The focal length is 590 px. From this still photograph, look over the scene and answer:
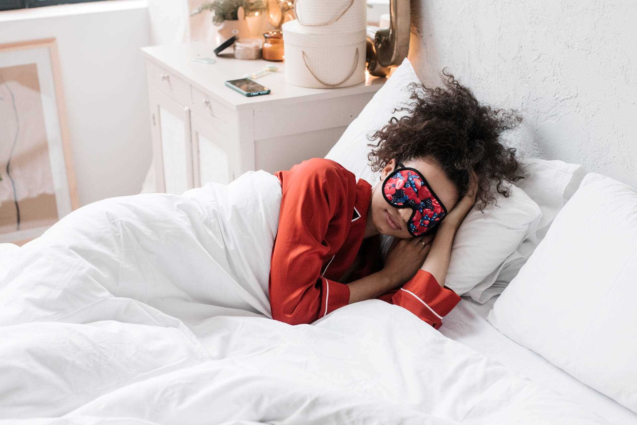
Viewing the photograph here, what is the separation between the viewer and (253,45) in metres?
2.15

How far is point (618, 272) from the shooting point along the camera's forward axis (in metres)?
1.02

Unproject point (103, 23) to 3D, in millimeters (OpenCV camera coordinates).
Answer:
(-965, -847, 2641)

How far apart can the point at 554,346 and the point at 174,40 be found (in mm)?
2153

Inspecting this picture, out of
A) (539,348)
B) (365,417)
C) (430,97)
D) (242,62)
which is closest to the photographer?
(365,417)

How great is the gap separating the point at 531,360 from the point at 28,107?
2.30 metres

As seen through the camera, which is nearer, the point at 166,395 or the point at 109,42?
the point at 166,395

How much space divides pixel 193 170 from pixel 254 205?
1.03 metres

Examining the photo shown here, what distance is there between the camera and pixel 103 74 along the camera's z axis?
8.87ft

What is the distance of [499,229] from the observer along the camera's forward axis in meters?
1.28

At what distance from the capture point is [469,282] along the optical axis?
131cm

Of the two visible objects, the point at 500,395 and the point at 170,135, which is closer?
the point at 500,395

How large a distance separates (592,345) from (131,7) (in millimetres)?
2475

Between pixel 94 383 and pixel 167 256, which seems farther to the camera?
pixel 167 256

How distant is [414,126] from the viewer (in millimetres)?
1333

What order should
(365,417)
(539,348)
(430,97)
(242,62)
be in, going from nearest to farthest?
1. (365,417)
2. (539,348)
3. (430,97)
4. (242,62)

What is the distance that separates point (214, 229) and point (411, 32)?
103 cm

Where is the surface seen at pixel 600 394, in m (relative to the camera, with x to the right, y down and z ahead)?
(0.50, 0.32, 1.03)

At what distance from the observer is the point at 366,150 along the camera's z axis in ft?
5.15

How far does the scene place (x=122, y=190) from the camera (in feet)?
9.66

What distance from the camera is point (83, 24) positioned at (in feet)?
8.49

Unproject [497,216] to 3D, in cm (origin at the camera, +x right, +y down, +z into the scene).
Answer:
(39, 1, 128)

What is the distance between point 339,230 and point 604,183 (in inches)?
21.8
